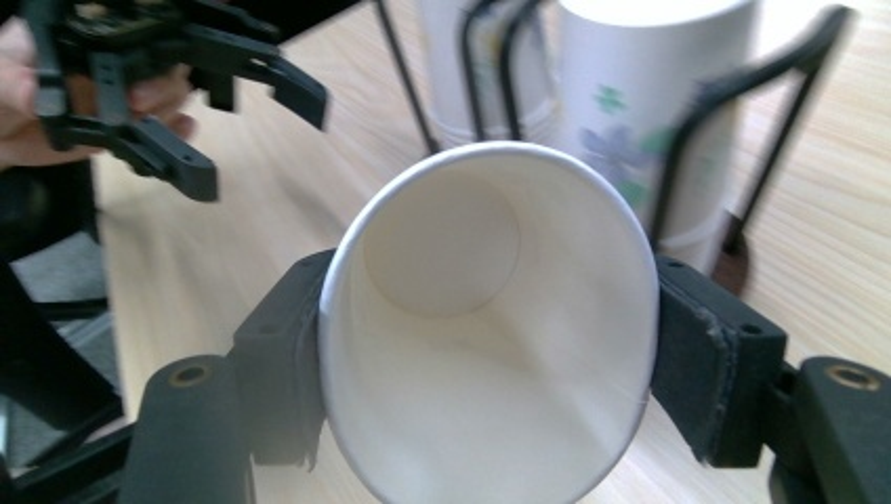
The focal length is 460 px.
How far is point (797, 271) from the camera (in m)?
0.210
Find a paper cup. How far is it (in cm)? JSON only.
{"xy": [486, 322], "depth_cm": 14.0}
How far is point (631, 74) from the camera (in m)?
0.124
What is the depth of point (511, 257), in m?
0.141
